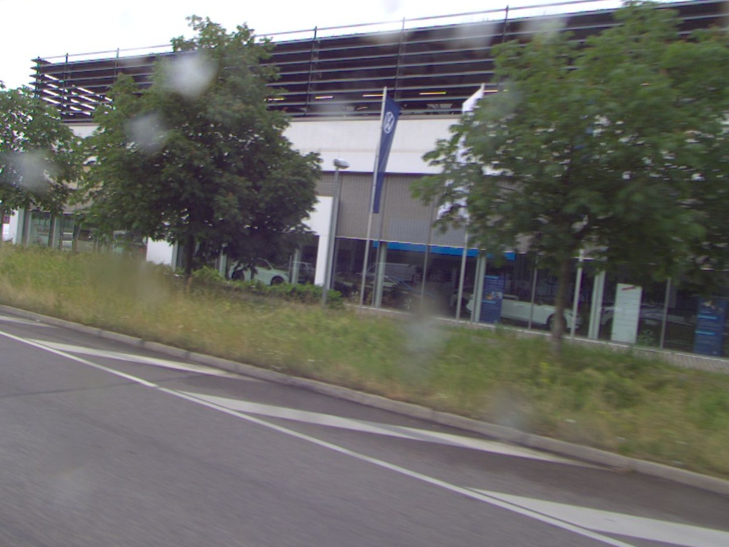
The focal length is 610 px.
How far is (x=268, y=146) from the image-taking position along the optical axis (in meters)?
16.3

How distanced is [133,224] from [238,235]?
255 centimetres

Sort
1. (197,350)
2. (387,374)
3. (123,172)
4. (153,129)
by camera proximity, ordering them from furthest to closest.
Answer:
(153,129) > (123,172) > (197,350) > (387,374)

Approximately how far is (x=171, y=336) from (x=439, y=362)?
433 cm

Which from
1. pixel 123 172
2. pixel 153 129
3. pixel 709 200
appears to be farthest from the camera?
pixel 153 129

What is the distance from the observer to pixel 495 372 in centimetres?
847

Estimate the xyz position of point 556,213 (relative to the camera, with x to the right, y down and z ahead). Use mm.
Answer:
(3274, -989, 10770)

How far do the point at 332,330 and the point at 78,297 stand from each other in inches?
208

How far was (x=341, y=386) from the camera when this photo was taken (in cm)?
810

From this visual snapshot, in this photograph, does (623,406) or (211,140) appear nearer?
(623,406)

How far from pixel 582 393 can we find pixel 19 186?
64.3 feet

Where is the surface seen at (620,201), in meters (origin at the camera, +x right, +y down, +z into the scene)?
(3.72, -1.01, 9.24)

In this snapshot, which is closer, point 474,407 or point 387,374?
point 474,407

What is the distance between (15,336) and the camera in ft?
27.9

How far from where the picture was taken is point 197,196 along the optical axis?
14559mm

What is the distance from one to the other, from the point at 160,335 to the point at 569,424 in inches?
250

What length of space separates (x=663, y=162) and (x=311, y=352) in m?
5.41

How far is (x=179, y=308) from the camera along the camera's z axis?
34.4 feet

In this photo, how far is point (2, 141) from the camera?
70.6ft

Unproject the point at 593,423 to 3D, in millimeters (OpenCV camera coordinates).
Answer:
(2638, 1679, 7302)

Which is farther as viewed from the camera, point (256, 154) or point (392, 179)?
point (392, 179)

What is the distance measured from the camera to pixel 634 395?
29.2 feet

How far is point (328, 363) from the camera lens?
8.85m
